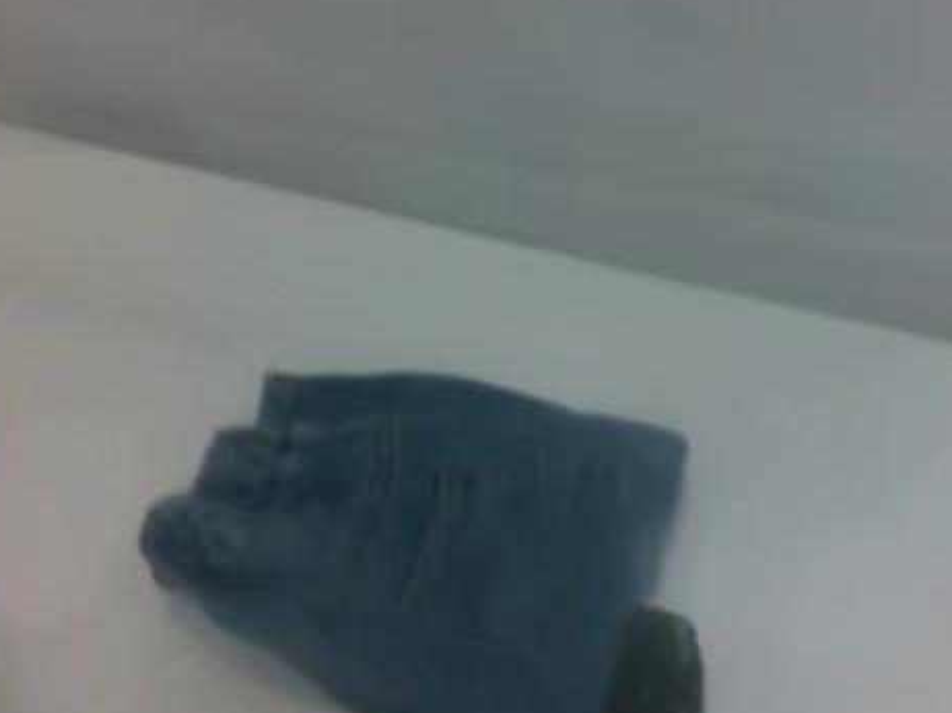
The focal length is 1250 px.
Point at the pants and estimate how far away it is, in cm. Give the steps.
Location: (444, 553)
Opposite edges: (219, 433), (624, 618)
Size in the image = sqrt((624 - 219)**2 + (618 - 433)**2) = 445 px
Actual size ~ 24.6 cm
Distance from the camera = focal length * actual size / size in the image = 1250 * 24.6 / 445 = 69.1 cm
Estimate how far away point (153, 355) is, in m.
0.843
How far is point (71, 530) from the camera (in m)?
0.728
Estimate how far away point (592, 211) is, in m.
1.003
